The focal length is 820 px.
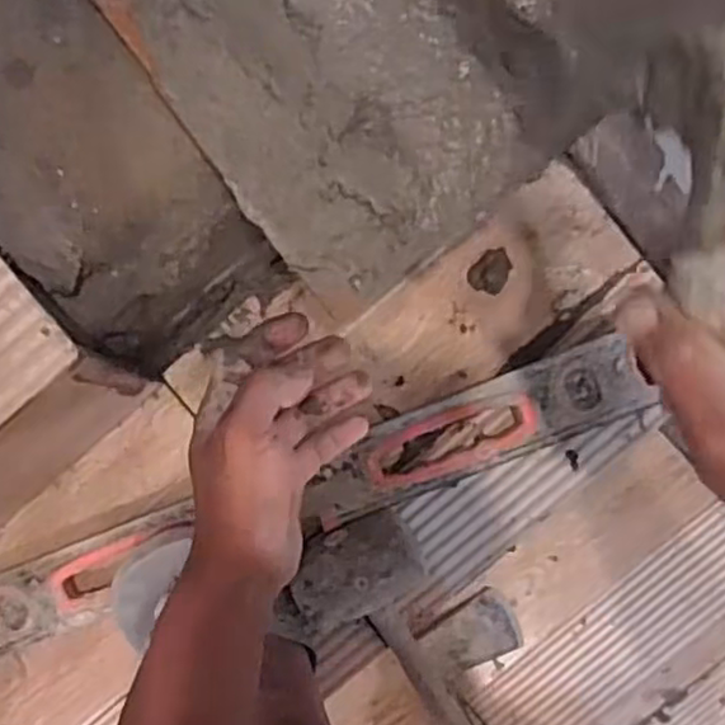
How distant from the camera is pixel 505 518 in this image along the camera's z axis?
0.613m

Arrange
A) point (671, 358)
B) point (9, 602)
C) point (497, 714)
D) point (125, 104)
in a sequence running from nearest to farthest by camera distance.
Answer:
point (671, 358) < point (125, 104) < point (9, 602) < point (497, 714)

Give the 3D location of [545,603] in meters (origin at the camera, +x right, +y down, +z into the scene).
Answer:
(0.185, 0.249, 0.824)

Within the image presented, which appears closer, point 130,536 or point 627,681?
point 130,536

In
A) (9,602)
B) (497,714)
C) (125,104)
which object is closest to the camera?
(125,104)

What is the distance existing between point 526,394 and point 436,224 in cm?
19.7

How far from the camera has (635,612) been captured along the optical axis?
830mm

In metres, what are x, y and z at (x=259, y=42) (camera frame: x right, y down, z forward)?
(-0.052, -0.149, 0.422)

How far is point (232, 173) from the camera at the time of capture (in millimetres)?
434

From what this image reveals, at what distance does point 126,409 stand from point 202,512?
0.227 meters

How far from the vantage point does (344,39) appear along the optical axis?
419 millimetres

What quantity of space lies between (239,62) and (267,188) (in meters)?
0.059

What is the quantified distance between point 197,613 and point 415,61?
0.282m

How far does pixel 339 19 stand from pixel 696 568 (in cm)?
64.5

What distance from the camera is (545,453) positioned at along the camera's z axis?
0.607m

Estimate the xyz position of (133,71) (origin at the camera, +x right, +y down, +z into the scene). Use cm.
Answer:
(-11.7, -14.2, 43.3)

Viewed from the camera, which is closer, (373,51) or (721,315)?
(721,315)

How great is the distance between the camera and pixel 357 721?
80.0cm

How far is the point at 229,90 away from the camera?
1.406ft

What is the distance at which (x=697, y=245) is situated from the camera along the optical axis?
31.4cm

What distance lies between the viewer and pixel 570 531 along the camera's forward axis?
2.713 feet

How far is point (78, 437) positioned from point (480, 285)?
1.042ft

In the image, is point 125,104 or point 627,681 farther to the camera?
point 627,681
